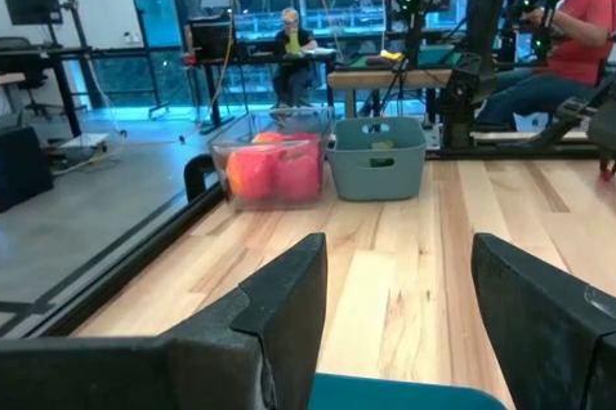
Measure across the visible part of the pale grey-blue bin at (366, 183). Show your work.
True size ≈ 13.1 cm
Edge pixels: (329, 159), (424, 159)
Size in pixels = 424 - 329 = 95 px
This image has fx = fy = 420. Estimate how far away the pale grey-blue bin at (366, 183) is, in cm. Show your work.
Distance from the camera = focal length × true size / size in pixels = 420 × 13.1 / 95 = 57.9 cm
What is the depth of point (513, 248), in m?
0.094
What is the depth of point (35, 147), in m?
3.071
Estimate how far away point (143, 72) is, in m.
4.781
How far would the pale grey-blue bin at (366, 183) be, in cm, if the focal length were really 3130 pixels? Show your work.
Distance from the camera = focal length × true size / size in pixels = 3130 × 13.1 / 95 = 431.6 cm
